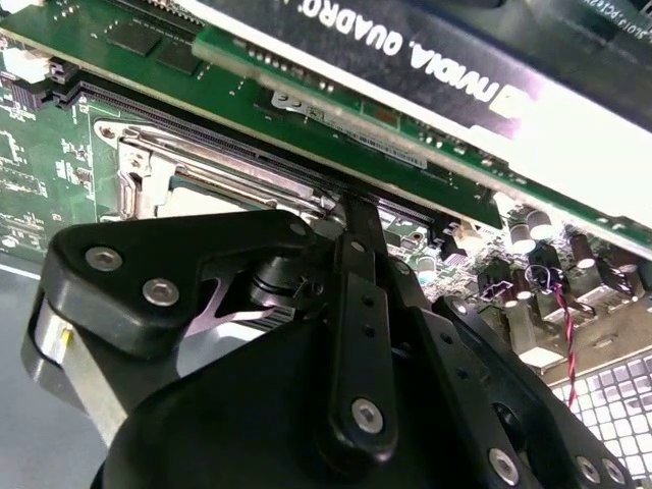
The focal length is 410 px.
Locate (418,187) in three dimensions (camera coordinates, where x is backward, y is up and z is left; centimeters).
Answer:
(-11.3, 1.5, -2.6)

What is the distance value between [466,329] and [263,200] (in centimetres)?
8.8

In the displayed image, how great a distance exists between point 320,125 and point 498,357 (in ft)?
0.26

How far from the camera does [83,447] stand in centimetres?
19.5

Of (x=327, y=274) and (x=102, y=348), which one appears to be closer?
(x=102, y=348)

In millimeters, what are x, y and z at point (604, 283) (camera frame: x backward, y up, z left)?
(-157, -17, -110)

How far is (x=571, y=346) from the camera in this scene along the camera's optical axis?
154 millimetres

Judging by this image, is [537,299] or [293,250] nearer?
[293,250]

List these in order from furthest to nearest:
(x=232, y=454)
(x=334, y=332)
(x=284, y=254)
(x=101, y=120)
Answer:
(x=101, y=120)
(x=284, y=254)
(x=334, y=332)
(x=232, y=454)

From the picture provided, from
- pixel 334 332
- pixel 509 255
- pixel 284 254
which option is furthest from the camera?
pixel 509 255

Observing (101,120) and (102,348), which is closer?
(102,348)

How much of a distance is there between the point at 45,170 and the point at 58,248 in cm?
12.3

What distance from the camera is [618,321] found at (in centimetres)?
16.3

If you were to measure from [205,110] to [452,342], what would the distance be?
8.0 centimetres

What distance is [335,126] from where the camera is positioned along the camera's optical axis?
11.3 cm

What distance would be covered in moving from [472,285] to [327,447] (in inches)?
5.81

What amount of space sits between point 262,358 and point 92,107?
0.12 metres

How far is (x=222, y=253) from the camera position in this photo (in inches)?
3.62

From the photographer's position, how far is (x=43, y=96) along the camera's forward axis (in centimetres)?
11.9

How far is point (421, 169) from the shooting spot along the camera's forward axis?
4.63 inches

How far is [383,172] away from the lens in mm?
110

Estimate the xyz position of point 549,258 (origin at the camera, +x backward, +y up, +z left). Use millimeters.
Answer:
(-161, -7, -90)

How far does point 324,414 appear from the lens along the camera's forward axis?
6.4cm
